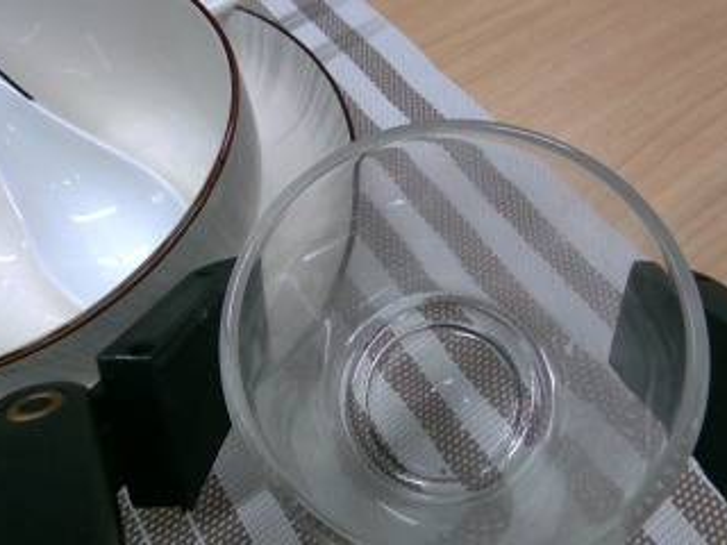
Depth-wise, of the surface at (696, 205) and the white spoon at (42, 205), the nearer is the white spoon at (42, 205).
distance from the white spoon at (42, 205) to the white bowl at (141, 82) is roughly 0.045 m
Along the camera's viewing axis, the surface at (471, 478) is 0.129 m out.
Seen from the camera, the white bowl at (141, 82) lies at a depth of 0.150 m.
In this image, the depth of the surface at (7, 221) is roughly 0.154 m.
